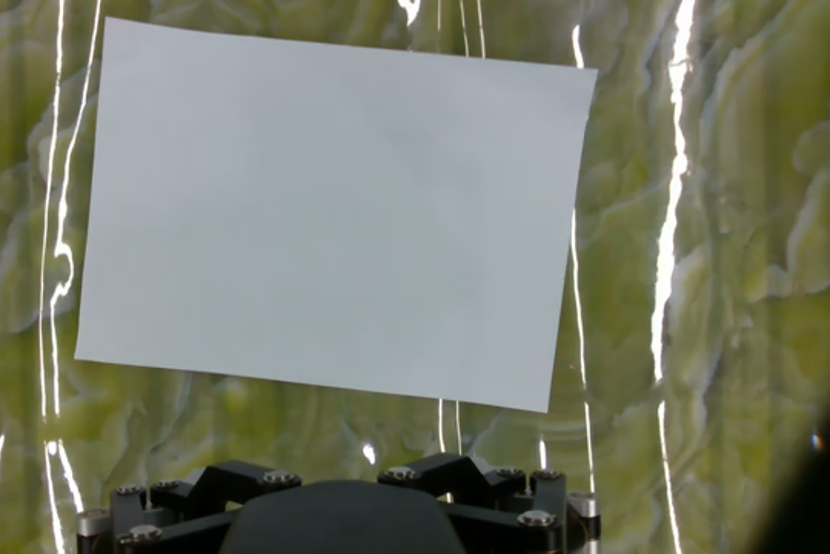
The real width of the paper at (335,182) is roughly twenty-one centimetres.
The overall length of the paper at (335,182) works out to thirty centimetres.
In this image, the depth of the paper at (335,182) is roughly forty-four centimetres.
